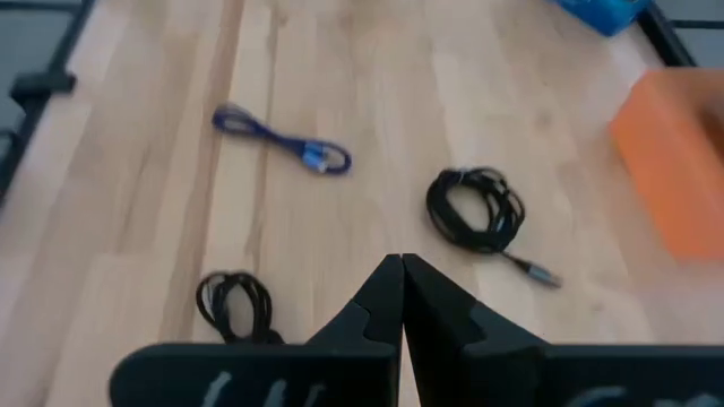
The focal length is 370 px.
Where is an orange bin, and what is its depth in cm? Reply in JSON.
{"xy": [668, 124], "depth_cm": 32.4}
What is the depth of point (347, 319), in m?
0.066
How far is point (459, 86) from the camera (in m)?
0.422
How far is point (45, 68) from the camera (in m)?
0.399
